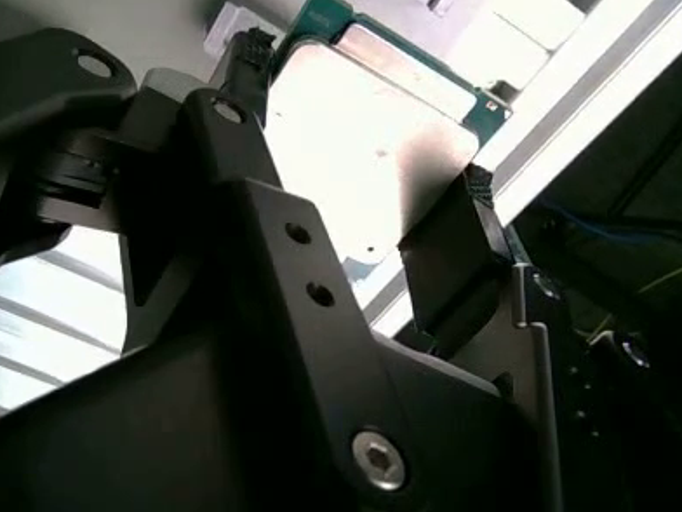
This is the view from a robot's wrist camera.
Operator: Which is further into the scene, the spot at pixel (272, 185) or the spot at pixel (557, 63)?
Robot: spot at pixel (557, 63)
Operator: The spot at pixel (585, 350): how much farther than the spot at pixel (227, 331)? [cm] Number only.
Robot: 3.0
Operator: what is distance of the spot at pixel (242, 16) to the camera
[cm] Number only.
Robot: 21.7
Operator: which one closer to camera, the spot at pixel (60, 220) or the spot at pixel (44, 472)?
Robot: spot at pixel (44, 472)
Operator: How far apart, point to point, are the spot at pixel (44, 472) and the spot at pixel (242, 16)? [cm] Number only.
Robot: 18.5
